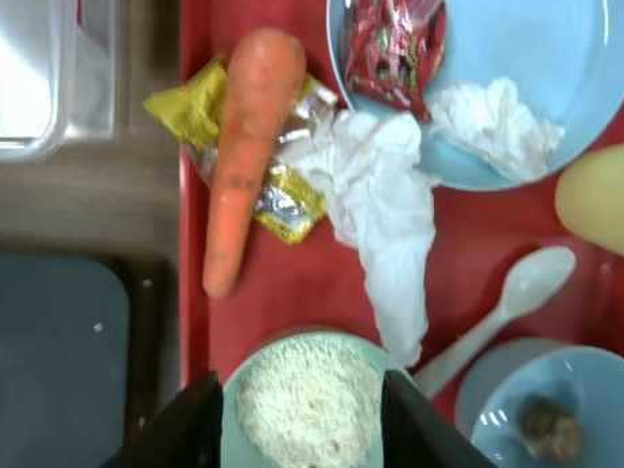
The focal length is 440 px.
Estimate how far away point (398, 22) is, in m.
0.236
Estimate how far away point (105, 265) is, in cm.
25.9
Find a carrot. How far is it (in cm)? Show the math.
Pixel: (244, 155)
Opposite edges: (203, 260), (279, 31)
Apparent size = √((279 - 203)² + (260 - 31)²) = 241 px
Actual size ≈ 12.9 cm
Distance from the camera = focal length · actual size / apparent size = 440 · 12.9 / 241 = 23.6 cm
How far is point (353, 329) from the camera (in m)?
0.281
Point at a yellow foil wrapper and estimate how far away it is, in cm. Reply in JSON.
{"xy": [186, 108], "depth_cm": 22.6}
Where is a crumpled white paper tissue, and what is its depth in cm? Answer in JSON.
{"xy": [392, 250], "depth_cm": 20.4}
